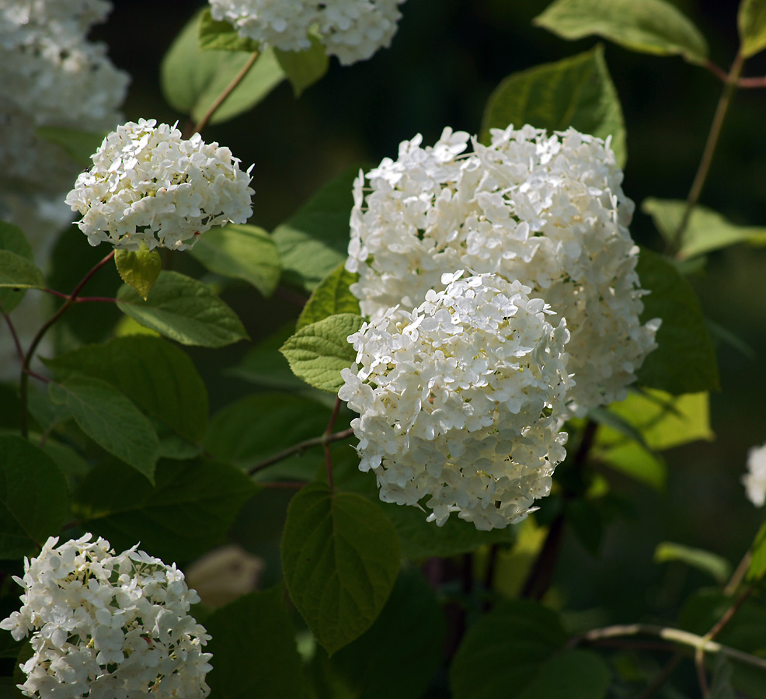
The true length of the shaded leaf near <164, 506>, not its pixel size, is 10 cm.
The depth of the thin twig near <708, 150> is 85 cm.
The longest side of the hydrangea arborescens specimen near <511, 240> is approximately 18 cm.
